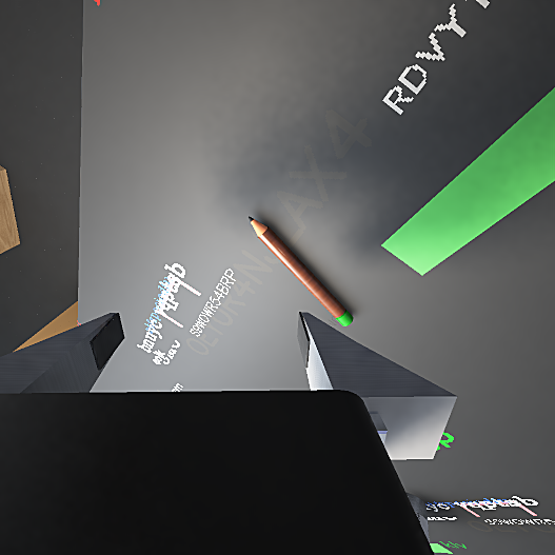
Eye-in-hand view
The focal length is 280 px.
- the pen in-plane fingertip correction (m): right: 0.047 and up: 0.008
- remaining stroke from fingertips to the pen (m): 0.044
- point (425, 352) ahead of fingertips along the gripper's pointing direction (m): 0.036
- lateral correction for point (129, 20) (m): left: 0.033
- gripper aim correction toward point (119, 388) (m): left: 0.174 and down: 0.222
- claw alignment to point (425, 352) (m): right: 0.127 and down: 0.043
